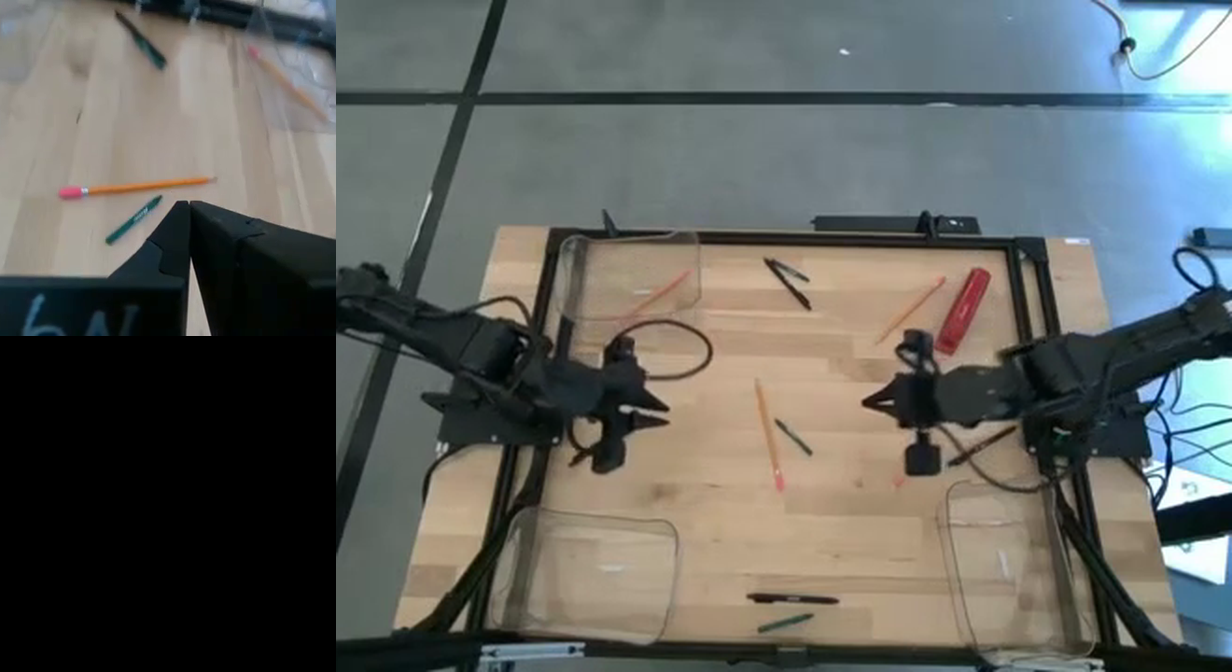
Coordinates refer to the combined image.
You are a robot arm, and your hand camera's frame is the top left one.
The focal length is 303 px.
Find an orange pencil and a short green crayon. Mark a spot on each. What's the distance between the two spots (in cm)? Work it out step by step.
Orange pencil: at (134, 188), depth ≈ 37.5 cm
Short green crayon: at (134, 219), depth ≈ 35.7 cm
Difference across the image ≈ 3.6 cm
Depth difference = 37.5 − 35.7 = 1.8 cm
Straight-line distance = √(difference across the image² + depth difference²) = √(3.6² + 1.8²) = 4.0 cm
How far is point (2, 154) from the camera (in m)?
0.363
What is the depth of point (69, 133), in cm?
39.9
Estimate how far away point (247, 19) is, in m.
0.613
